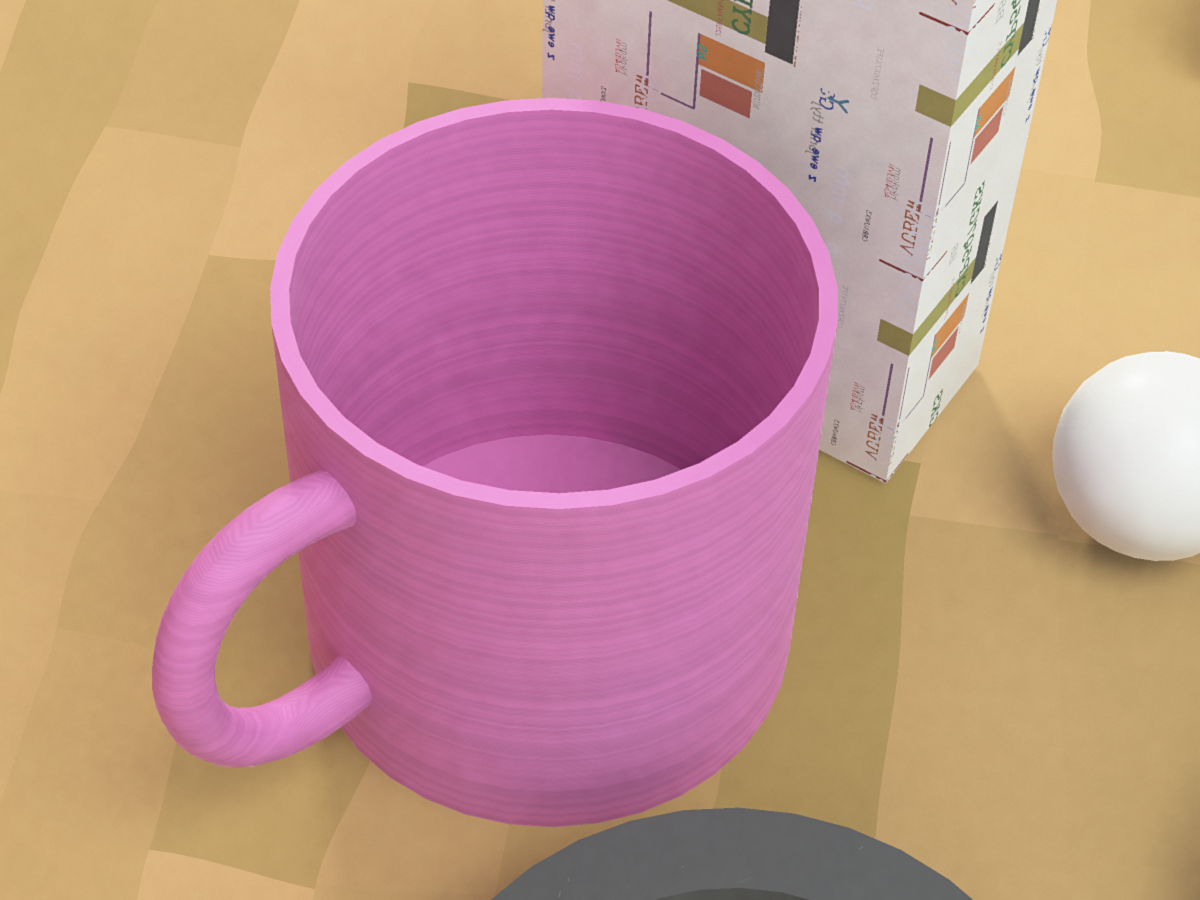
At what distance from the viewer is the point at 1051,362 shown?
497mm

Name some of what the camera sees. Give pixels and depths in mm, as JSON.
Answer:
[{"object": "mug", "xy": [530, 372], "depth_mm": 461}]

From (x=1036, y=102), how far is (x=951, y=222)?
0.434 feet

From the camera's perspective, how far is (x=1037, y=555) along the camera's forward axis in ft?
1.522

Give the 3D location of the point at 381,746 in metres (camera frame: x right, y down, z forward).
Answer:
(-0.039, 0.052, 0.422)

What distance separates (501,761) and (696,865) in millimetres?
40

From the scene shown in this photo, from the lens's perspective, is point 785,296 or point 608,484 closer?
point 785,296

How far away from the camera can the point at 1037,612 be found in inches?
17.92

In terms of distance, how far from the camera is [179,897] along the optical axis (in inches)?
16.19

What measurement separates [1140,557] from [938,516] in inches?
1.60

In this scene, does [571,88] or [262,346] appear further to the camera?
[262,346]

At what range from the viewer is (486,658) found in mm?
385

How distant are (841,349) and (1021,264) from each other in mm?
78

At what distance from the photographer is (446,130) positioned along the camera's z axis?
1.337ft

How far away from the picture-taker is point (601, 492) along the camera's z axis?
356mm

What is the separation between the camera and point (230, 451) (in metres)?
0.476

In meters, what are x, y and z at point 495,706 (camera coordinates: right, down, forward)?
(-0.017, 0.042, 0.395)

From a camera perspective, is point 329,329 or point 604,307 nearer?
point 329,329
